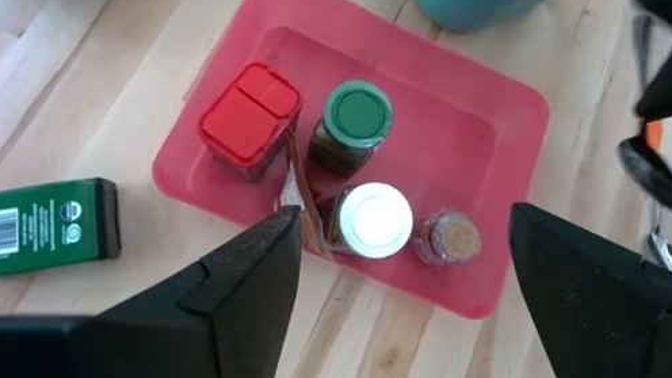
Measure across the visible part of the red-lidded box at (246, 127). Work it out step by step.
True span ≈ 6.9 cm
Edges: (221, 162), (283, 78)
Apparent span = √((283 − 221)² + (162 − 78)²) = 104 px
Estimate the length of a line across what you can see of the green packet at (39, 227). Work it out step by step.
True span ≈ 5.6 cm
Edges: (34, 185), (45, 267)
Apparent span = √((45 − 34)² + (267 − 185)²) = 83 px
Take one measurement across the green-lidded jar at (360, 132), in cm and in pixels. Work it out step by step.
True span ≈ 3.9 cm
Edges: (324, 114), (381, 143)
Apparent span = √((381 − 324)² + (143 − 114)²) = 64 px
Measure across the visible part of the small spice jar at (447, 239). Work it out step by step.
True span ≈ 3.7 cm
Edges: (447, 212), (447, 263)
Apparent span = 263 − 212 = 51 px
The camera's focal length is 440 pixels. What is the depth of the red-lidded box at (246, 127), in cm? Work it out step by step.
Depth = focal length × true span / apparent span = 440 × 6.9 / 104 = 29.2 cm
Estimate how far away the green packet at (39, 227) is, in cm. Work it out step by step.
Depth = focal length × true span / apparent span = 440 × 5.6 / 83 = 29.7 cm
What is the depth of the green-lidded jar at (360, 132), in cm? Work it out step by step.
Depth = focal length × true span / apparent span = 440 × 3.9 / 64 = 26.8 cm
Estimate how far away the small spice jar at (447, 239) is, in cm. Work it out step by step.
Depth = focal length × true span / apparent span = 440 × 3.7 / 51 = 31.9 cm
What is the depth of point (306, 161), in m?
0.366
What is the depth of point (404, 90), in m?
0.401
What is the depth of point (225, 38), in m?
0.320
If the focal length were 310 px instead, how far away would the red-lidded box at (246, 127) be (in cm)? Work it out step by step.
Depth = focal length × true span / apparent span = 310 × 6.9 / 104 = 20.6 cm
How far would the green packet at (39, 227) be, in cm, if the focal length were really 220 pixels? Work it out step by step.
Depth = focal length × true span / apparent span = 220 × 5.6 / 83 = 14.8 cm
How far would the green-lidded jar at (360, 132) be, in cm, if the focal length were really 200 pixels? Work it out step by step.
Depth = focal length × true span / apparent span = 200 × 3.9 / 64 = 12.2 cm
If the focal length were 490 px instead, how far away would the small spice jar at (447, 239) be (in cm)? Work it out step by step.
Depth = focal length × true span / apparent span = 490 × 3.7 / 51 = 35.5 cm
